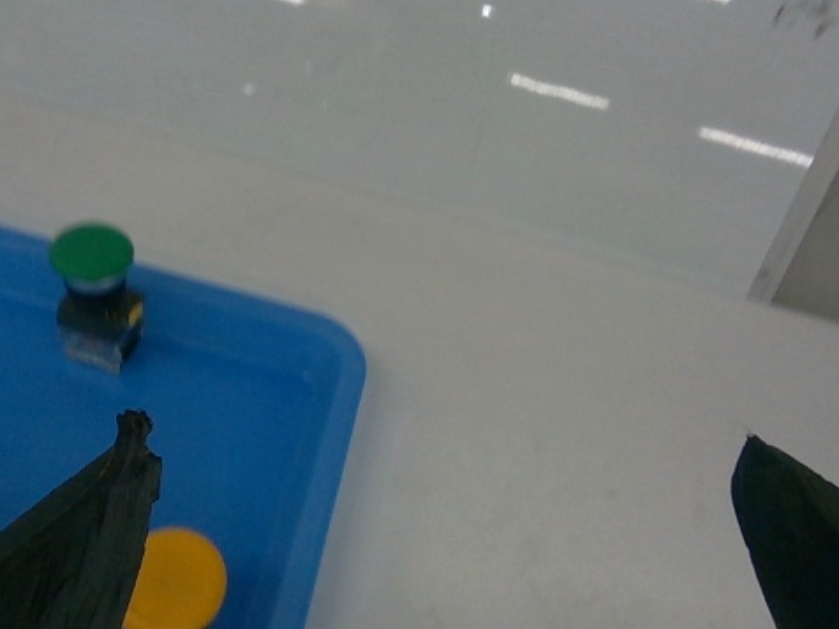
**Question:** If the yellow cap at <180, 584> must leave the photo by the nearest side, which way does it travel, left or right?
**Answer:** left

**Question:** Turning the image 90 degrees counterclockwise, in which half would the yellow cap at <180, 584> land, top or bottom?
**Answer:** bottom

